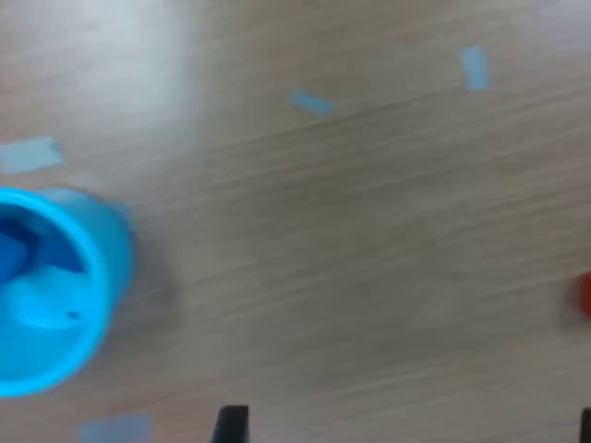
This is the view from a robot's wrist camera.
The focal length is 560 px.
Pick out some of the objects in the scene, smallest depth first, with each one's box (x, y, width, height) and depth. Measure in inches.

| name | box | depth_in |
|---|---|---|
| blue tape piece | [461, 46, 29, 45] | 12.4 |
| blue tape piece | [290, 90, 43, 25] | 12.5 |
| blue tape piece | [0, 136, 64, 38] | 12.5 |
| blue plastic cup | [0, 188, 135, 209] | 13.0 |
| red block | [580, 272, 11, 45] | 13.4 |

